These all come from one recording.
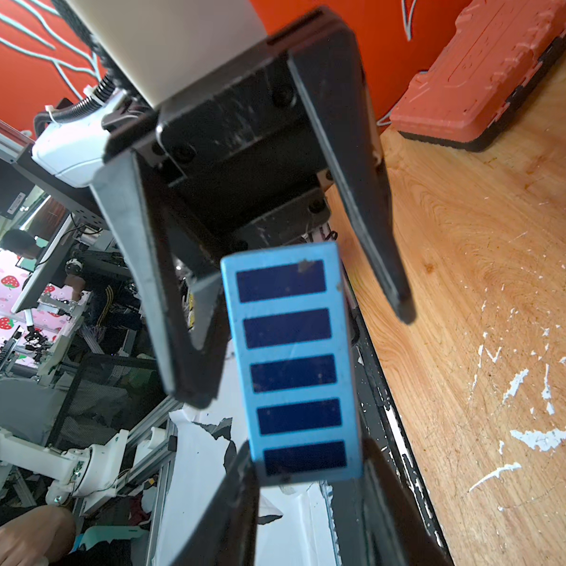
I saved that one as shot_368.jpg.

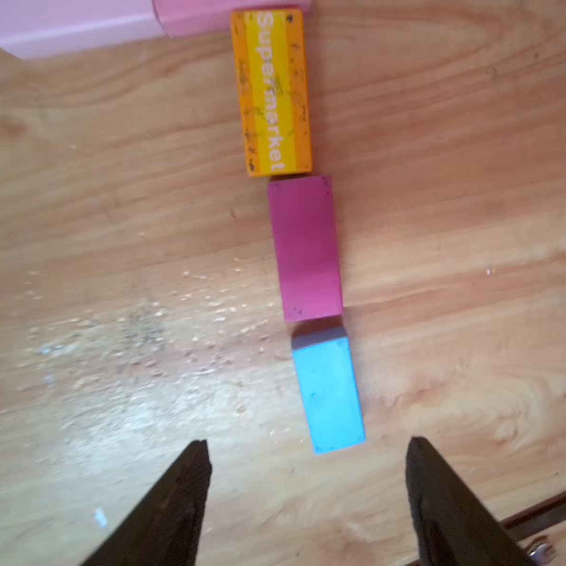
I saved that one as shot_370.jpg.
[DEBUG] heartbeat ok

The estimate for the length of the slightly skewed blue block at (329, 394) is 5.9cm.
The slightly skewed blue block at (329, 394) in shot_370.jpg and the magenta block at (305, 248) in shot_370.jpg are 7.1cm apart.
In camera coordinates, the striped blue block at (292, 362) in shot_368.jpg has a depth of 8.2cm.
